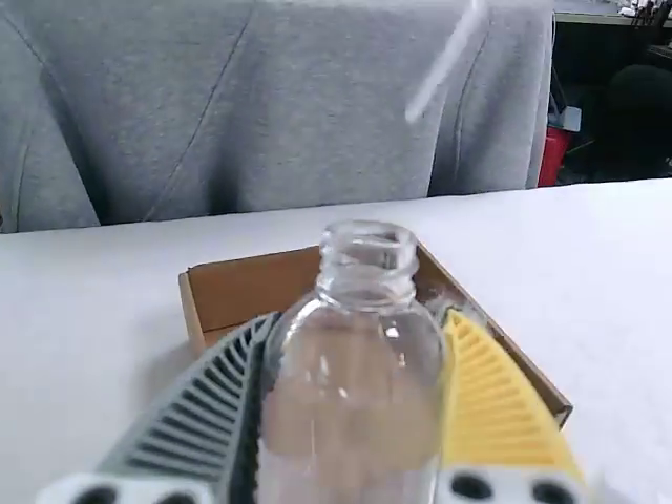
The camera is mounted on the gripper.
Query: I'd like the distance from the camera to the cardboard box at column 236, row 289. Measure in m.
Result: around 0.320 meters
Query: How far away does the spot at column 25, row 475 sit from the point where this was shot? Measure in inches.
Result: around 10.0 inches
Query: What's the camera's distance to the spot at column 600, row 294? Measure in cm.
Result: around 39.7 centimeters
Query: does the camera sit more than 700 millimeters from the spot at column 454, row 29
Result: no
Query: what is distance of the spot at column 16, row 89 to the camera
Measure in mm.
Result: around 373 millimeters
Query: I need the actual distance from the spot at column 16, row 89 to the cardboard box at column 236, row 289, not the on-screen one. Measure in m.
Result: around 0.246 meters
